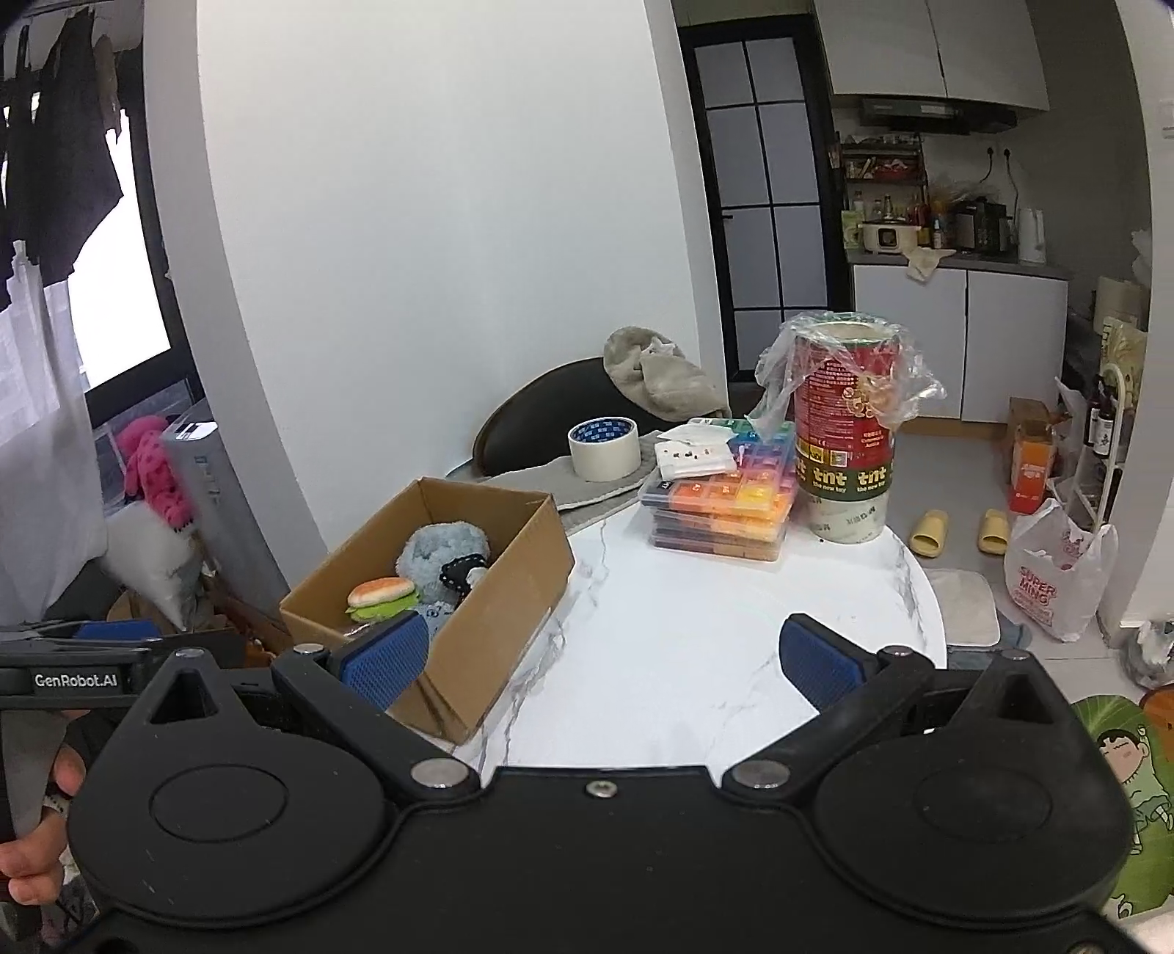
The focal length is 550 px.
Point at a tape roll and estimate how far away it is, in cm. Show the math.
Pixel: (605, 445)
Endpoints: (570, 454), (639, 444)
Size in pixels = √((639 − 570)² + (454 − 444)²) = 70 px
Real size ≈ 8.4 cm
Distance from the camera = focal length × real size ÷ size in pixels = 550 × 8.4 ÷ 70 = 66.0 cm
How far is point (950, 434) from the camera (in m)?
2.003
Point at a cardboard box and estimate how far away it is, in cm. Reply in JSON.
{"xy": [483, 641], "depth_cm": 36.6}
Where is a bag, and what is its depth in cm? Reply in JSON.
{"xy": [1057, 568], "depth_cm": 97.5}
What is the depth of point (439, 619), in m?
0.401
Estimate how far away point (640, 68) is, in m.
0.798
